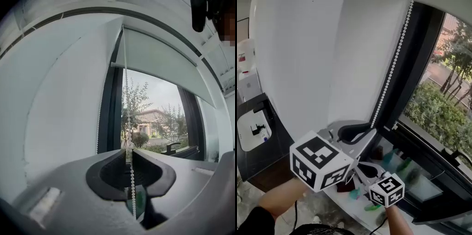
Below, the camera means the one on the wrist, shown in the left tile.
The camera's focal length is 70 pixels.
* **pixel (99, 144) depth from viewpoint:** 22.7 centimeters
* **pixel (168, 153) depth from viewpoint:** 31.4 centimeters
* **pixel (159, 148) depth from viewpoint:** 34.8 centimeters
